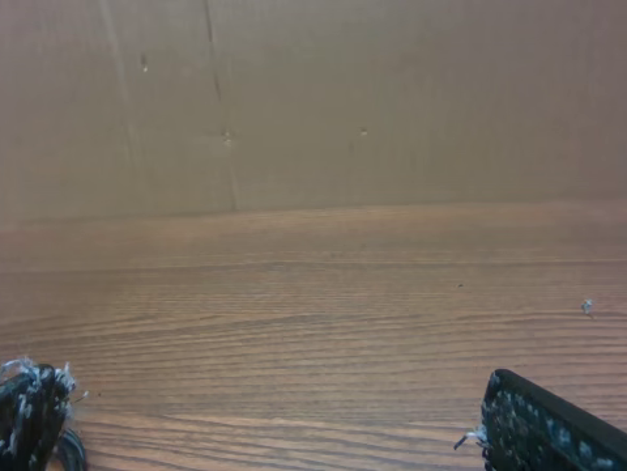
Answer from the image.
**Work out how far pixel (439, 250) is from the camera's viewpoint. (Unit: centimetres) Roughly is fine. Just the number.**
50

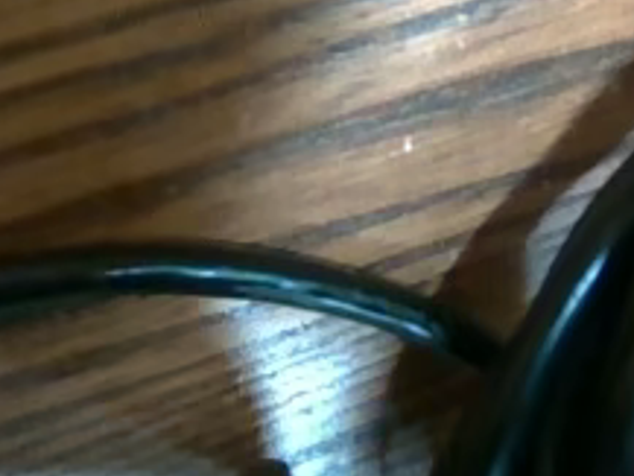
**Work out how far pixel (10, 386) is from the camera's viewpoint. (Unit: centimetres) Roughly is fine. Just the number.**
9

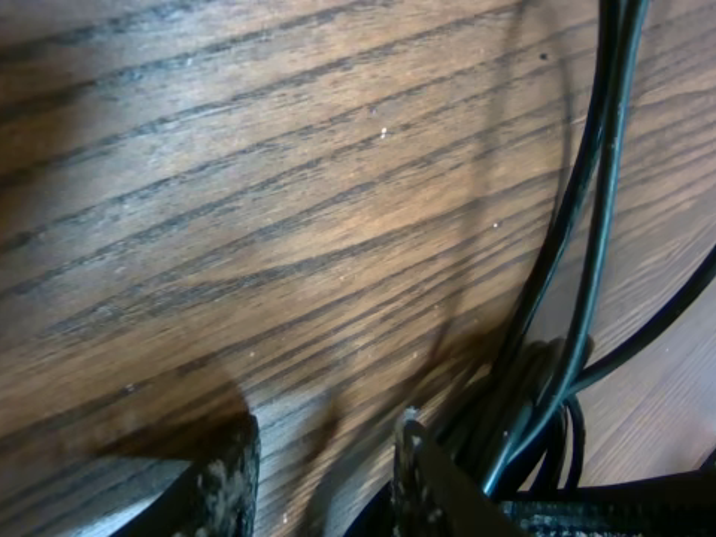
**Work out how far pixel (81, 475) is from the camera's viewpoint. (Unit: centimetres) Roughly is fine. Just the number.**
8

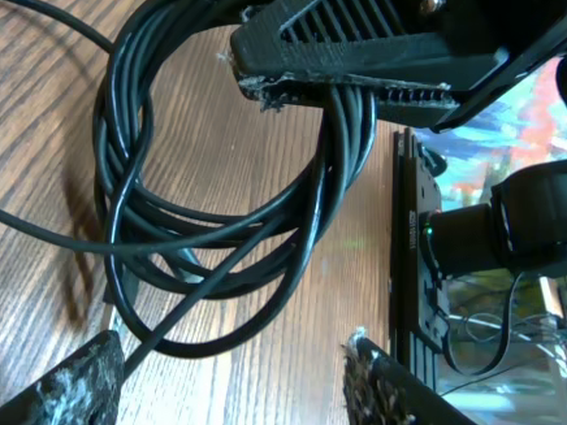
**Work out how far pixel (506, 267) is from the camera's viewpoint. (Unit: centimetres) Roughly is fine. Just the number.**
37

